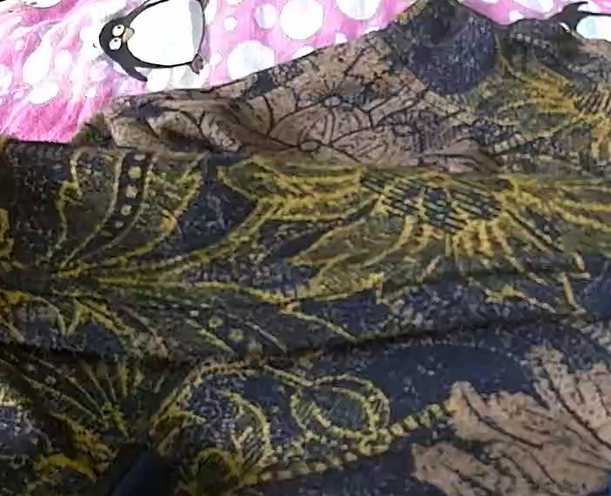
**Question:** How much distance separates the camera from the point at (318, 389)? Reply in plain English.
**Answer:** Looking through the camera, the point at (318, 389) is about 11.0 cm away.

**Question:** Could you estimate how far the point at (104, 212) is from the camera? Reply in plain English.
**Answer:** The estimated depth of the point at (104, 212) from the camera is 12.2 cm.

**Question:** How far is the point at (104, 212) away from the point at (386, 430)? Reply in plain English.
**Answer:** The distance of the point at (104, 212) from the point at (386, 430) is about 8.2 cm.

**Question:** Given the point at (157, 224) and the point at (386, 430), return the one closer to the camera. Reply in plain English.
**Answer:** Of the point at (157, 224) and the point at (386, 430), the shallower in depth is the point at (386, 430).

